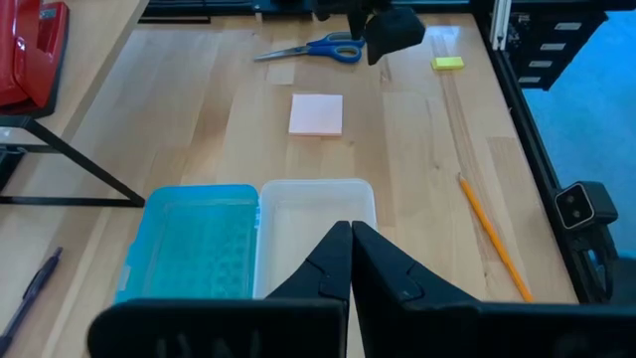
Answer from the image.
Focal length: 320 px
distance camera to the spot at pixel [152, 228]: 14.7 in
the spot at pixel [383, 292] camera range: 2.7 in
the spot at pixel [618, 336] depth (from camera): 1.4 in
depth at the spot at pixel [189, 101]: 20.0 in
